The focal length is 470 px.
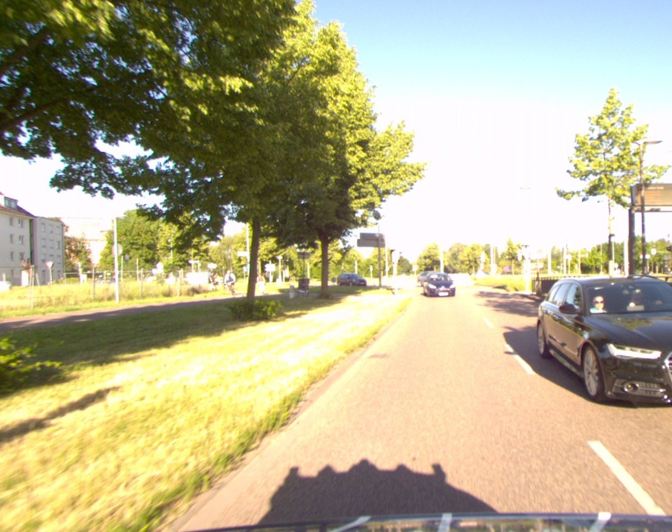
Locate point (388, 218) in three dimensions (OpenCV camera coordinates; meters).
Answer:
(3.27, -2.75, 27.13)

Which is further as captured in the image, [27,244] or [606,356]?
[27,244]

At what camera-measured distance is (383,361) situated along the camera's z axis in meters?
9.30

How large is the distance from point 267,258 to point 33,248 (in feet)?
135

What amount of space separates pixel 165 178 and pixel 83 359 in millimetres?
8064

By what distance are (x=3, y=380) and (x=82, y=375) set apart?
3.93ft

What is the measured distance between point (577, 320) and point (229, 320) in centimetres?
1312

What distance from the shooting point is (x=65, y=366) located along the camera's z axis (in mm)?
10236

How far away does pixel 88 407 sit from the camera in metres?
6.91

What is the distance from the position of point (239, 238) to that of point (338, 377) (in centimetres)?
7904

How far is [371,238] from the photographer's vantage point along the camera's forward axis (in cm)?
3870

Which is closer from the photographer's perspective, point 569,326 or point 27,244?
point 569,326

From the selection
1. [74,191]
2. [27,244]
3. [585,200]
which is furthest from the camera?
[27,244]

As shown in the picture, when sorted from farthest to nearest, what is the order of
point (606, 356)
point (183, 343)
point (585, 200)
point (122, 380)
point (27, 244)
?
point (27, 244) → point (585, 200) → point (183, 343) → point (122, 380) → point (606, 356)

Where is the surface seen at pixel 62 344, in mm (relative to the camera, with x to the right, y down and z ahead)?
(-6232, 1901, 13018)

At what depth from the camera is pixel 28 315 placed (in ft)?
68.5

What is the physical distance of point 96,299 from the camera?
26616 millimetres

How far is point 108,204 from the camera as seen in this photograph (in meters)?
11.0

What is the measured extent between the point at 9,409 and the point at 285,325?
8.33m

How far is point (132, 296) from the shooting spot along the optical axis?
2934cm

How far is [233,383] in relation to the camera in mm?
7349

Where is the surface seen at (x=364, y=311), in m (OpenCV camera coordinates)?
(1.30, 1.78, 18.47)

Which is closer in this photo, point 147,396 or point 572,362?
point 572,362
